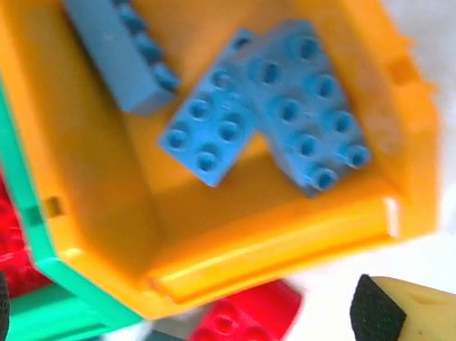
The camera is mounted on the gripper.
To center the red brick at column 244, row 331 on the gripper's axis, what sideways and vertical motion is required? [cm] The gripper should go 2.9 centimeters right and 8.8 centimeters down.
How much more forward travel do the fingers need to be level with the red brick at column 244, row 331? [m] Roughly 0.065 meters ahead of the tips.
